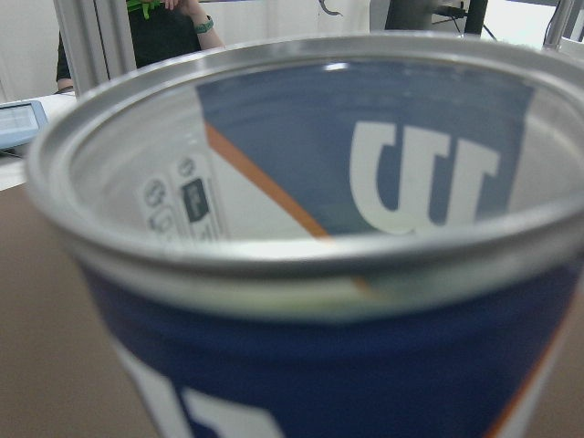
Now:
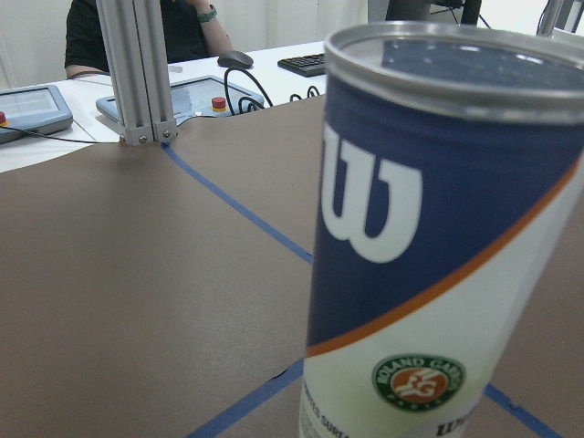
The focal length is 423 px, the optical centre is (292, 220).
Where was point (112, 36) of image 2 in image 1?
[72, 51]
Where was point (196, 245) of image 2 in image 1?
hidden
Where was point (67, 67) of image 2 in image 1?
[59, 80]
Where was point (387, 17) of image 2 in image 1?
[386, 28]
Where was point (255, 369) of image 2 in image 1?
out of view
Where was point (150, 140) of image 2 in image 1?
hidden
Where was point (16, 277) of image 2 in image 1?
out of view
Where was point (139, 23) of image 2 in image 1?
[102, 37]
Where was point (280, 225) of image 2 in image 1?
hidden
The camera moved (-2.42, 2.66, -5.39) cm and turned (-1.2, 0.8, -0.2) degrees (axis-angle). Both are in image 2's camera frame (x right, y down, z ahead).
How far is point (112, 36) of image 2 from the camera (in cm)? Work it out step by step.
Match in image 1: (72, 51)
Lens distortion: small
Corrected for the turn = (72, 51) rotated by (1.2, -0.8, 0.2) degrees = (63, 39)
Shift in x = 63 - 112 = -49 px
Pixels from centre = 63 - 292 = -229 px
Depth = (focal length · move right - pixels from centre · move ahead) / shift = (423 · (-2.42) - (-229) · (-5.39)) / (-49) = (-1023.66 - 1234.31) / (-49) = -2257.97 / (-49) = 46.1 cm
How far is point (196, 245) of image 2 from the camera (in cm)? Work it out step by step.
Match in image 1: hidden, so can't triangulate
Depth ≈ 38.1 cm
